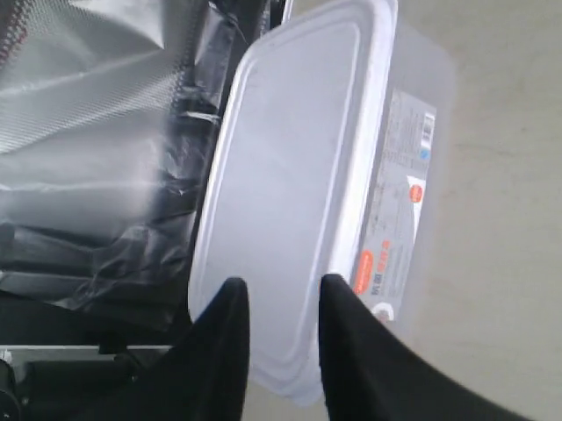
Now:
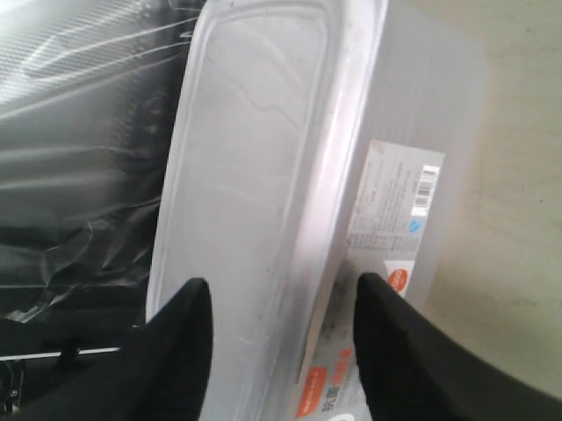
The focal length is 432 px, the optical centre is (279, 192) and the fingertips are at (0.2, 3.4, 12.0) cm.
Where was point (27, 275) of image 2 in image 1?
[78, 269]
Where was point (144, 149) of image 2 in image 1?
[186, 171]
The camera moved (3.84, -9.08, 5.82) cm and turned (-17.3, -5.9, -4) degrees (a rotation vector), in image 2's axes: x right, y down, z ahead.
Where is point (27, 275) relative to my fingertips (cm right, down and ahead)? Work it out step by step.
Match in image 1: (78, 269)
Lens distortion: small
With the camera's turn undone = (78, 269) rotated by (17.3, 5.9, 4) degrees = (130, 125)
Disparity in y = 125 - 275 = -150 px
Pixels from centre = 125 - 192 = -67 px
Depth = (focal length * move down - pixels from centre * move ahead) / disparity = (432 * (-9.08) - (-67) * 5.82) / (-150) = (-3922.56 - (-389.94)) / (-150) = -3532.62 / (-150) = 23.6 cm
Right of the camera ~ -13.6 cm
Down from the camera ~ 4.5 cm
From the fingertips = (right, down, depth) - fingertips = (-13.6, 4.5, 23.6) - (0.2, 3.4, 12.0) = (-13.8, 1.1, 11.6) cm
Would the fingertips close on that exact spot? no
